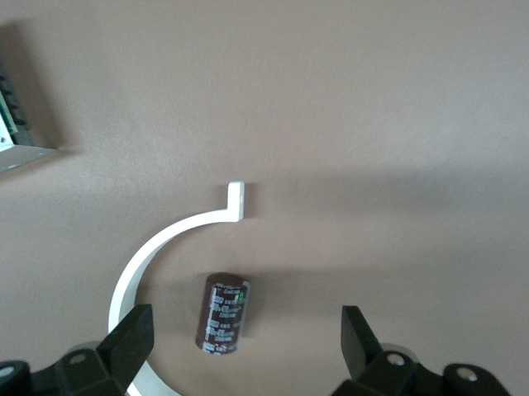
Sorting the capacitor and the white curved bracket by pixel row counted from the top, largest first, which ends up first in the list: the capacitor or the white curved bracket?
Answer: The white curved bracket.
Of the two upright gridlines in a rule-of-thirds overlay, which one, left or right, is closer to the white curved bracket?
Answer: Left.
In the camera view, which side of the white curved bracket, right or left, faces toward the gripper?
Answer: Right.
